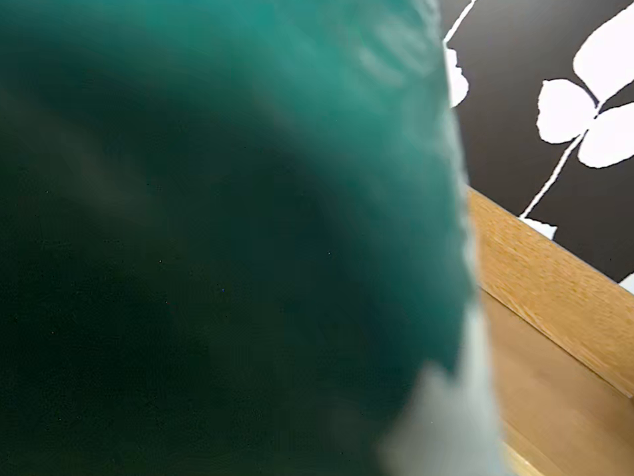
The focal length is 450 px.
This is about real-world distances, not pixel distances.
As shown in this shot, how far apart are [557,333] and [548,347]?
0.027 m

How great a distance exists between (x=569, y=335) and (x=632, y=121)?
24.9cm

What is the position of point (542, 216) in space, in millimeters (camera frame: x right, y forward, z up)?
(276, 618, 27)

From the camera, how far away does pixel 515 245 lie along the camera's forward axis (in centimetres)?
50.9

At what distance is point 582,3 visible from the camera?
20.88 inches

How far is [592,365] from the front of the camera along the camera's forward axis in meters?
0.500

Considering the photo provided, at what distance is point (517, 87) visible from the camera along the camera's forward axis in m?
0.564

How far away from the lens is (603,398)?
1.504 feet

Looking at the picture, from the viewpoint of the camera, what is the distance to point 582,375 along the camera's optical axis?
0.475m

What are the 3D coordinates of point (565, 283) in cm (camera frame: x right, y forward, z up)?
(24.3, 49.9, -4.2)

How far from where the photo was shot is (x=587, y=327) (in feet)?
1.631

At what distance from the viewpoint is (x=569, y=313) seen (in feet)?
1.645

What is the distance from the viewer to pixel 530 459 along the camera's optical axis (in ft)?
0.969

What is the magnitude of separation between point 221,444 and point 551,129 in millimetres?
600

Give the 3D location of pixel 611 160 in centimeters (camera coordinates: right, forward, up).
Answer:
(33.8, 58.9, 8.7)
